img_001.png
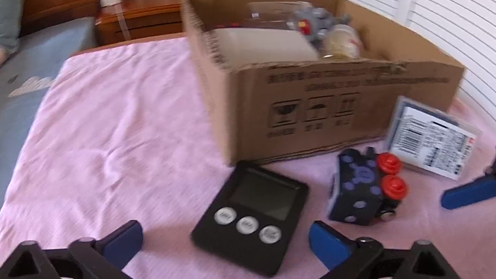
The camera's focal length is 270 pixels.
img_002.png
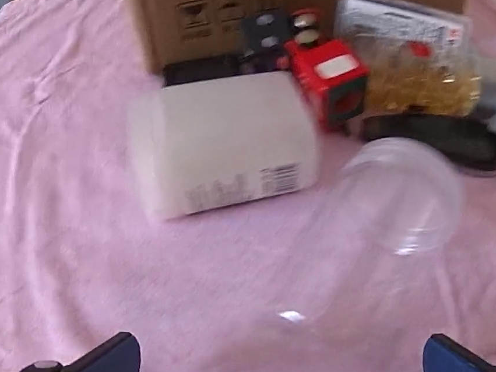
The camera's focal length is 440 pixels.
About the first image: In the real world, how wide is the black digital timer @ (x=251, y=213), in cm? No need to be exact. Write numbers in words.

Five centimetres

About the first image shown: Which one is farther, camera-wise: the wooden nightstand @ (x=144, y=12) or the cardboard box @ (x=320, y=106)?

The wooden nightstand

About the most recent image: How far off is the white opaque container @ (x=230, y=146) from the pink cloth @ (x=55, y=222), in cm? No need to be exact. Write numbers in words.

Ten centimetres

